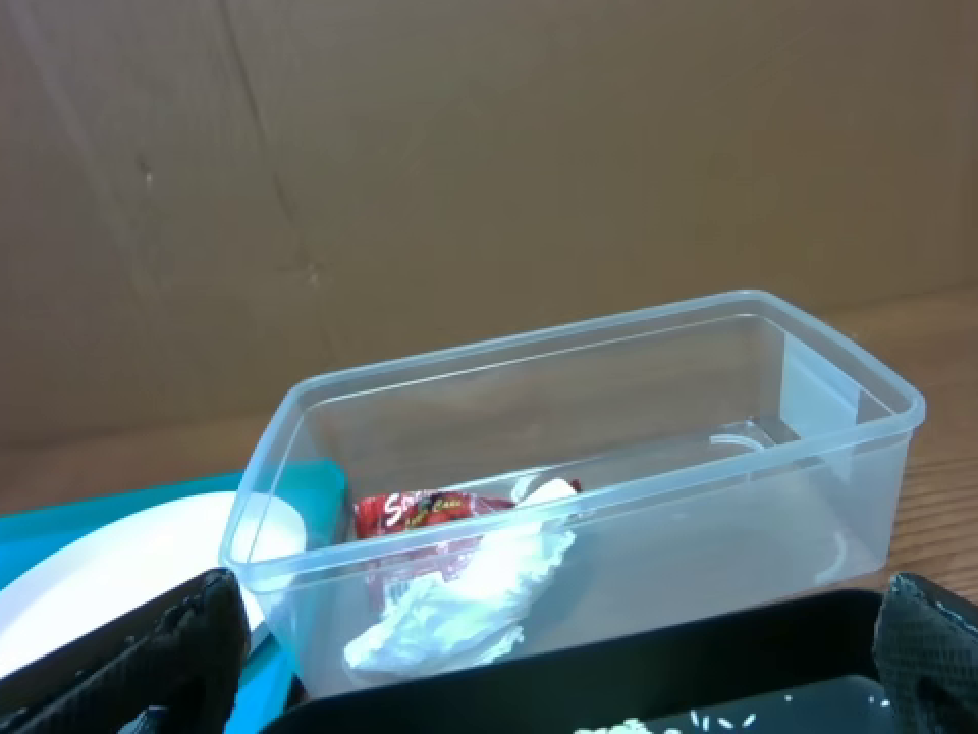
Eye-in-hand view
Q1. Is the round white plate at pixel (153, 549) on the gripper's right or left side?
A1. left

Q2. Along the approach axis, how far is the round white plate ahead of the jaws? In centimetres, please. Digits only.
A2. 26.0

